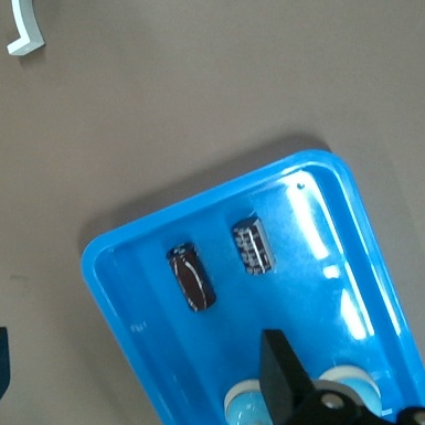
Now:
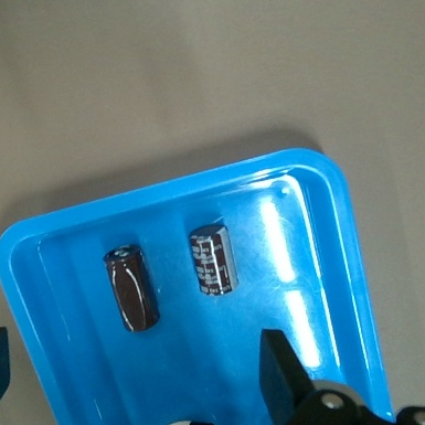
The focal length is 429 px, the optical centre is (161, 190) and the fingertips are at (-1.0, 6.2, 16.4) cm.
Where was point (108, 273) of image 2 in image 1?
[171, 267]
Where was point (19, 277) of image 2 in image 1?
[102, 281]
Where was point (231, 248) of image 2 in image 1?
[266, 235]
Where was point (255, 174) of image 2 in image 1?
[277, 174]
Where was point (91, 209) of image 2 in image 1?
[152, 219]
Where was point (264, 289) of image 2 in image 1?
[297, 264]
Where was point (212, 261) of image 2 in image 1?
[252, 247]
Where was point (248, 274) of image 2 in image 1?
[283, 254]
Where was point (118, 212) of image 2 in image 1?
[172, 219]
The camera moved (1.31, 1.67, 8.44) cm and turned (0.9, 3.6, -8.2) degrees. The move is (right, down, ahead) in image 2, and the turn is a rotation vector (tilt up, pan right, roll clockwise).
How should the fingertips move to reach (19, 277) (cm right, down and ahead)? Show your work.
Match in image 1: (102, 281)
Lens distortion: small
With the camera's turn undone = (102, 281) rotated by (-0.9, -3.6, 8.2) degrees = (61, 278)
Shift in x = 61 − 19 = 42 px
Pixels from centre = 61 − 161 = -100 px
Depth = (focal length × move right − pixels from centre × move ahead) ÷ shift = (429 × 1.31 − (-100) × 8.44) ÷ 42 = (561.99 − (-844)) ÷ 42 = 1405.99 ÷ 42 = 33.5 cm
Right of the camera = (x − centre x) × depth ÷ focal length = (19 − 161) × 33.5 ÷ 429 = -11.1 cm
Down from the camera = (y − centre y) × depth ÷ focal length = (277 − 190) × 33.5 ÷ 429 = 6.8 cm
Offset = (right, down, depth) − fingertips = (-11.1, 6.8, 33.5) − (-1.0, 6.2, 16.4) = (-10.1, 0.6, 17.1) cm
Between the fingers? no
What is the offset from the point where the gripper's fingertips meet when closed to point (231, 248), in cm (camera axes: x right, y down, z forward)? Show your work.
Match in image 1: (266, 235)
Lens distortion: small
With the camera's turn undone = (266, 235) rotated by (-0.9, -3.6, 8.2) degrees = (230, 254)
Shift in y = 254 − 248 = 6 px, too small to triangulate
Depth ≈ 32.0 cm
Right of the camera = (x − centre x) × depth ÷ focal length = (231 − 161) × 32.0 ÷ 429 = 5.2 cm
Down from the camera = (y − centre y) × depth ÷ focal length = (248 − 190) × 32.0 ÷ 429 = 4.3 cm
Offset = (right, down, depth) − fingertips = (5.2, 4.3, 32.0) − (-1.0, 6.2, 16.4) = (6.2, -1.9, 15.6) cm
Between the fingers? no
